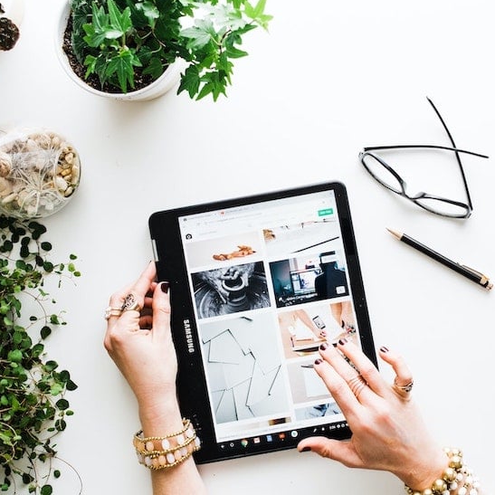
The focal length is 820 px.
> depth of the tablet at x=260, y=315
The estimated depth of the tablet at x=260, y=315 from the camera is 0.91 meters.
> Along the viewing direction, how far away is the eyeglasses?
The distance between the lens and the eyeglasses is 0.91 meters.
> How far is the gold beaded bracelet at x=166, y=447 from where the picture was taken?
The distance between the camera and the gold beaded bracelet at x=166, y=447 comes out to 0.87 meters.
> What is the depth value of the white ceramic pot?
The estimated depth of the white ceramic pot from the camera is 0.85 meters.
